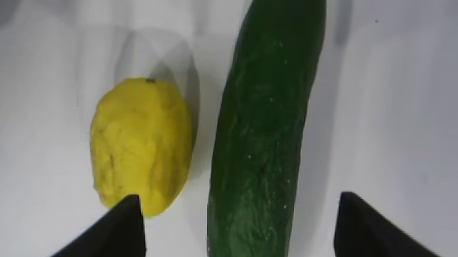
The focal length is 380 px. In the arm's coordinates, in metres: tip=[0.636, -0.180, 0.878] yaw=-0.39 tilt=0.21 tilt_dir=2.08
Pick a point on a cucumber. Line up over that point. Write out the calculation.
Cucumber: pixel (263, 162)
Where the gripper would land: (252, 169)
Error right in the picture ≈ 0.004 m
Error up in the picture ≈ 0.003 m
Picture right, in the arm's axes = (cos(yaw), sin(yaw)) = (cos(-0.39), sin(-0.39)) = (0.925, -0.380)
Picture up, in the arm's axes = (-sin(yaw), cos(yaw)) = (0.380, 0.925)
Move = error right × picture right + error up × picture up = 0.004 × (0.925, -0.380) + 0.003 × (0.380, 0.925) = (0.005, 0.001) m
Goal = tip + move = (0.636, -0.180) + (0.005, 0.001) = (0.641, -0.179) m
Distance to move = √(0.005² + 0.001²) = 0.005 m
Lined up to begin with (within 0.02 m)? 0.005 < 0.02, so yes
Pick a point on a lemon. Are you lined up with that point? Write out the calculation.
Lemon: pixel (141, 146)
Where the gripper would land: (252, 169)
Error right in the picture ≈ -0.047 m
Error up in the picture ≈ 0.009 m
Picture right, in the arm's axes = (cos(yaw), sin(yaw)) = (cos(-0.39), sin(-0.39)) = (0.925, -0.380)
Picture up, in the arm's axes = (-sin(yaw), cos(yaw)) = (0.380, 0.925)
Move = error right × picture right + error up × picture up = -0.047 × (0.925, -0.380) + 0.009 × (0.380, 0.925) = (-0.040, 0.026) m
Goal = tip + move = (0.636, -0.180) + (-0.040, 0.026) = (0.596, -0.154) m
Distance to move = √((-0.040)² + 0.026²) = 0.048 m
Lined up (within 0.02 m)? 0.048 ≥ 0.02, so no
